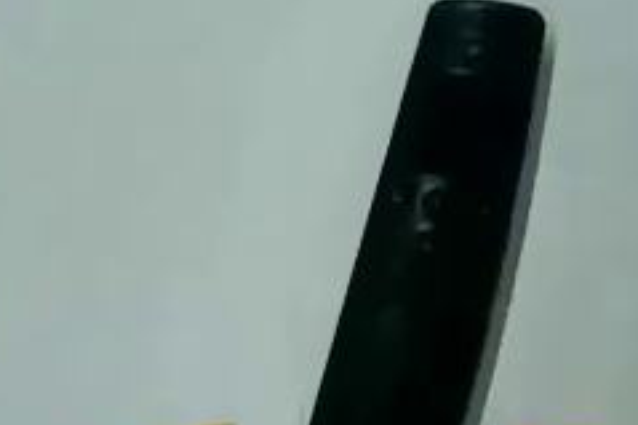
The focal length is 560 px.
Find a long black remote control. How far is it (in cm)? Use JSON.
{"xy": [393, 399], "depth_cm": 13.5}
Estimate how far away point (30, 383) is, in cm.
16.9
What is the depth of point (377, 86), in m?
0.186
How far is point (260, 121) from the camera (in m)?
0.191
